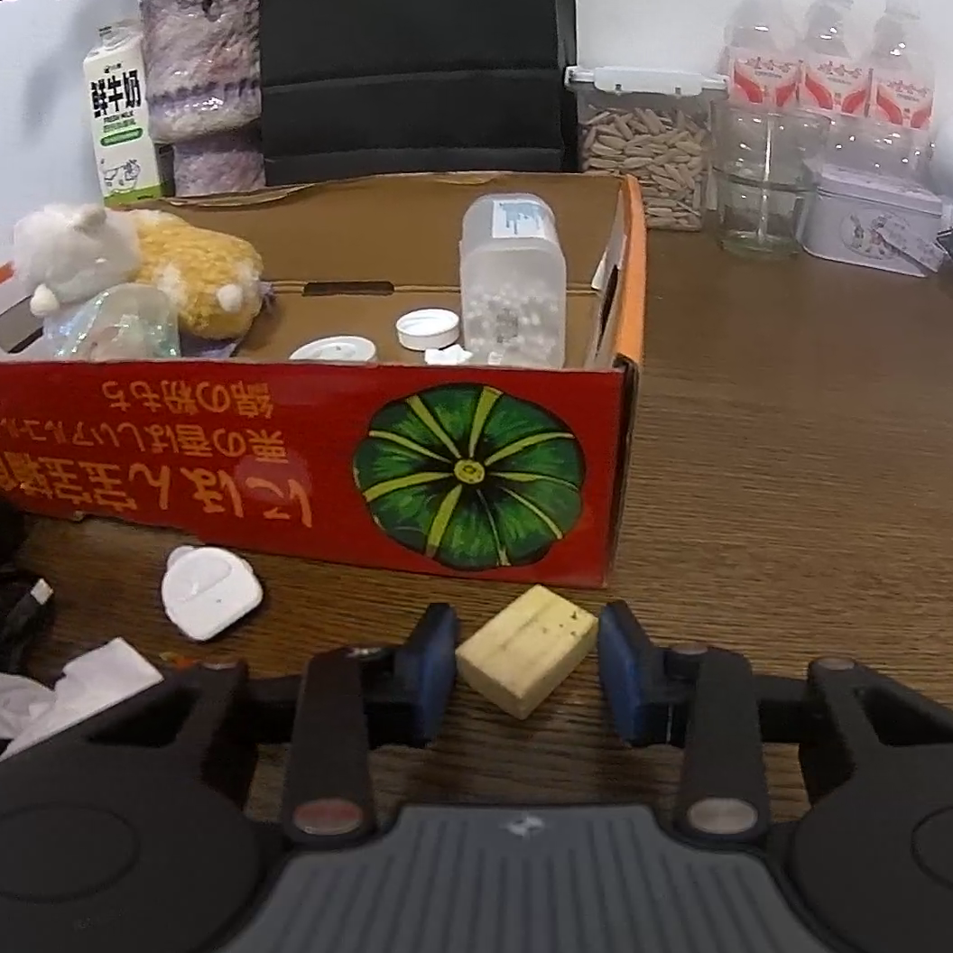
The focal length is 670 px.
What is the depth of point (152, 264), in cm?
28.2
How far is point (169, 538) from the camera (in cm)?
20.6
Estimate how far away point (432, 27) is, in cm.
42.8
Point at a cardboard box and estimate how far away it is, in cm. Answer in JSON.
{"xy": [334, 462], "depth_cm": 17.1}
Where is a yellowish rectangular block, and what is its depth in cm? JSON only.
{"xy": [534, 642], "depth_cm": 15.7}
